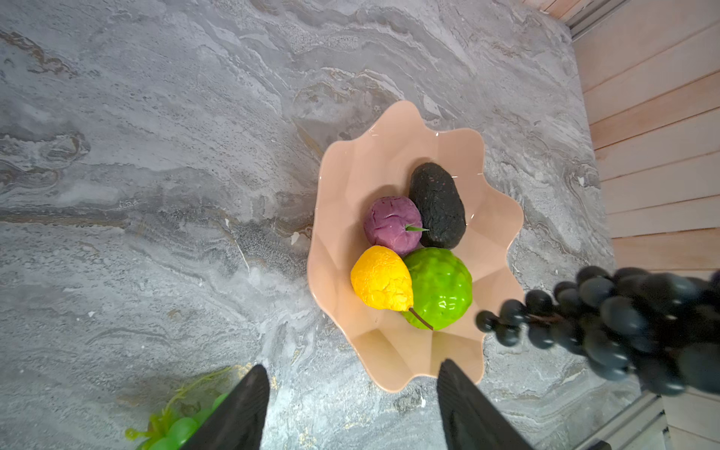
Q1. Tell me the distance between the camera and the blackish bumpy avocado at pixel (438, 206). (Unit: centimeters) Answer in a sentence.
A1. Relative to the camera, the blackish bumpy avocado at pixel (438, 206) sits at a depth of 25.4 centimeters.

Q2. Point to the fruit bowl, then give the depth in centimeters.
A2. (353, 183), 25.0 centimeters

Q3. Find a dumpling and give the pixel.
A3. I can't spot any dumpling.

